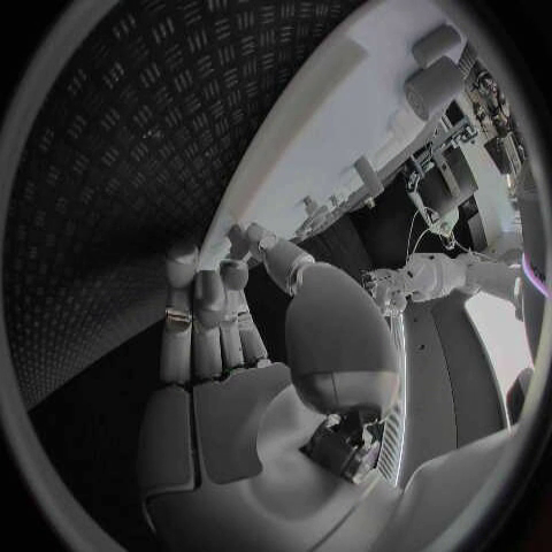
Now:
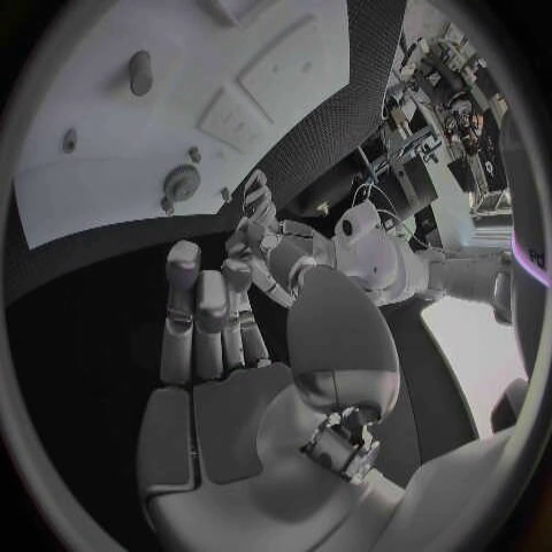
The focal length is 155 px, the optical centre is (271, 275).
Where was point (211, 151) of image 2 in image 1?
[338, 195]
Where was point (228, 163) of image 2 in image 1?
[340, 199]
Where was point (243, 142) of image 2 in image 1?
[357, 187]
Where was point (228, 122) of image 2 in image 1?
[358, 180]
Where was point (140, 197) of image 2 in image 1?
[288, 231]
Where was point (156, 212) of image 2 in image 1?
[287, 238]
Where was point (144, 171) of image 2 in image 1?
[302, 215]
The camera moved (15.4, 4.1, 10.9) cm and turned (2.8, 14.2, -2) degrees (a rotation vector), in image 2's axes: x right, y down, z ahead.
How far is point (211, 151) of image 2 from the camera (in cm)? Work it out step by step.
In image 1: (338, 195)
Lens distortion: too large to triangulate
Depth ≈ 19.2 cm
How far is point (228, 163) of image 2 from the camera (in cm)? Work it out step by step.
In image 1: (340, 199)
Lens distortion: too large to triangulate
Depth ≈ 24.1 cm
